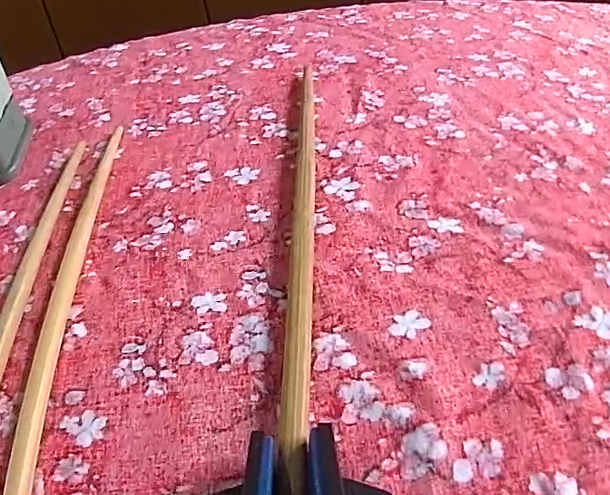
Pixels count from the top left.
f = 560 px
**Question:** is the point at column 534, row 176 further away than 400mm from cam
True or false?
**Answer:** False.

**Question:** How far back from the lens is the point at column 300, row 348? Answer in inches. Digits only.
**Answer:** 5.7

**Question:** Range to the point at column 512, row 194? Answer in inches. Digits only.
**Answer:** 7.4

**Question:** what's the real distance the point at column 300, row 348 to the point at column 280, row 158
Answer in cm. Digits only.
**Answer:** 9.4

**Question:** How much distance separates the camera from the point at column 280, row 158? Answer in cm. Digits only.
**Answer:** 21.5

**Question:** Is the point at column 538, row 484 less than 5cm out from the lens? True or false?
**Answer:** False.

